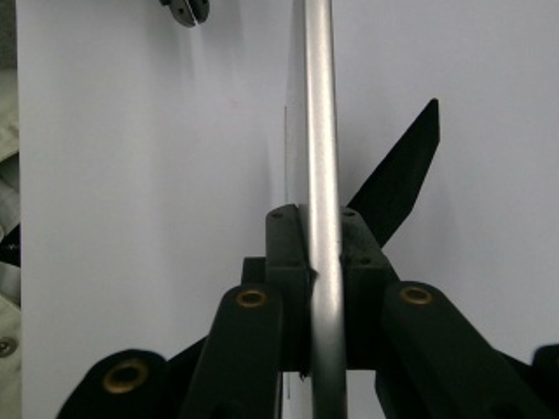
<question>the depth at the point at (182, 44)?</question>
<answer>approximately 29.8 centimeters</answer>
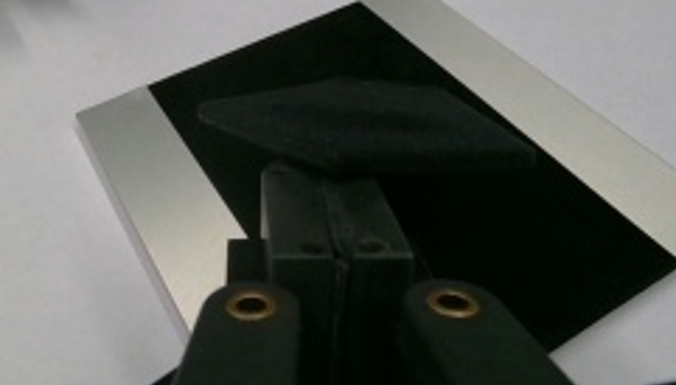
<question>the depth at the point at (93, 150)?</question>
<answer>approximately 21.2 centimeters</answer>
